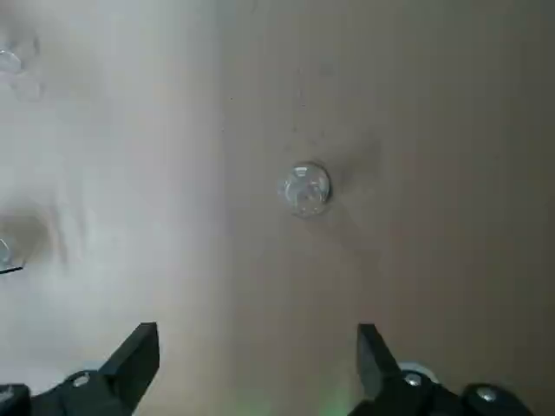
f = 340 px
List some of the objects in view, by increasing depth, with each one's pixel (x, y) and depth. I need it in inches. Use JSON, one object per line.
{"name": "clear glass", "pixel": [19, 49], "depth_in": 22.2}
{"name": "clear glass", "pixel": [306, 189], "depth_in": 23.3}

